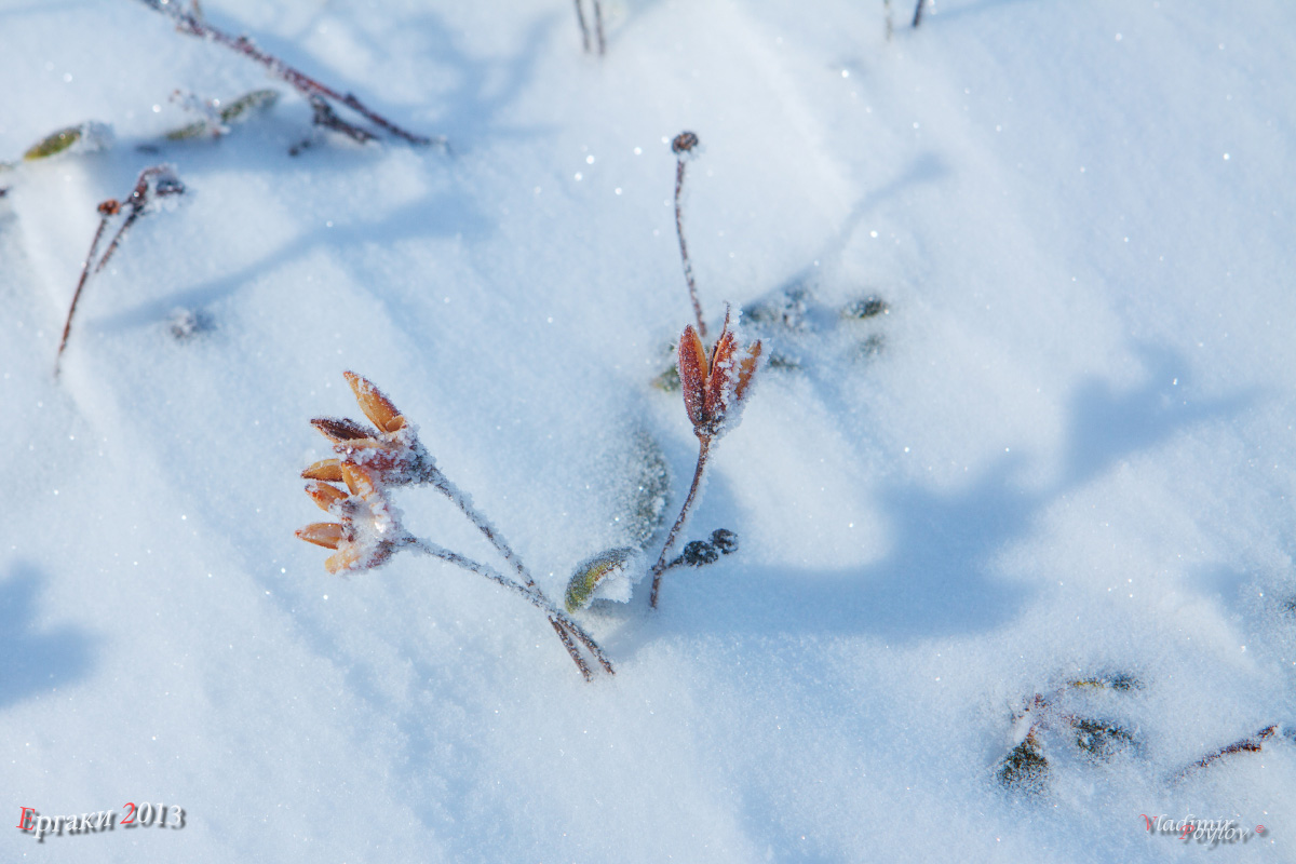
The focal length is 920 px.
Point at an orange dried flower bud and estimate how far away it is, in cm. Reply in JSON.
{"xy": [714, 377], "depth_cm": 10.1}
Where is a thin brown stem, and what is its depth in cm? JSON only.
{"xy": [531, 596], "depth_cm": 10.2}
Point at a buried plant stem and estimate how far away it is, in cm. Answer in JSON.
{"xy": [106, 212], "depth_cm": 13.0}
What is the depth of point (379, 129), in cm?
15.1
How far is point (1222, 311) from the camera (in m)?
0.130
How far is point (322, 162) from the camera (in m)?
0.148
